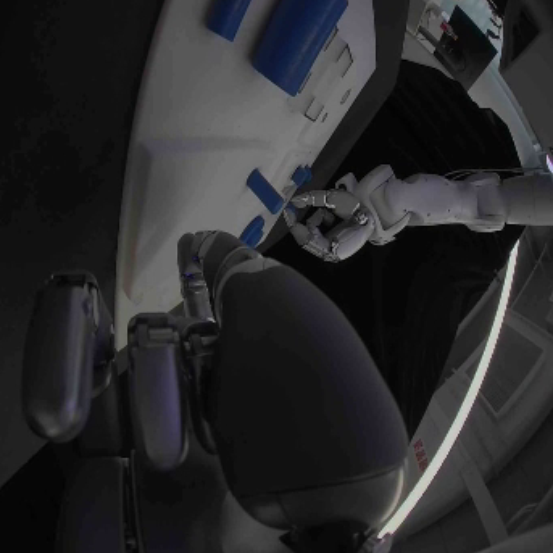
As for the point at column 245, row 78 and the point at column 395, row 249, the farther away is the point at column 395, row 249.
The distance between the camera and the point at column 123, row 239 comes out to 11.3 cm.
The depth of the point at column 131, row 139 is 8.3 cm.
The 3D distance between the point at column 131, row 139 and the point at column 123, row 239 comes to 5.3 cm.
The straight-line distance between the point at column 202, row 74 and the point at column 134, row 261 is 9.8 cm.
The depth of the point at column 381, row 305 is 95.9 cm.
